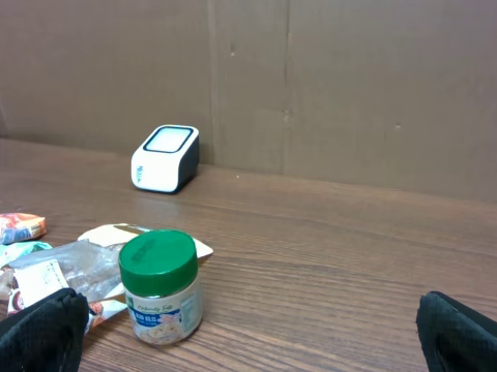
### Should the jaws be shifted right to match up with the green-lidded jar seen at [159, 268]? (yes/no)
no

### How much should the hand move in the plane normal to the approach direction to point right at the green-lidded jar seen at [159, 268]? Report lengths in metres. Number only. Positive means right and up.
-0.081, -0.104

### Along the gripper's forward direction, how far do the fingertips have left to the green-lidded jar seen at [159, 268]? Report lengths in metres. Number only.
0.147

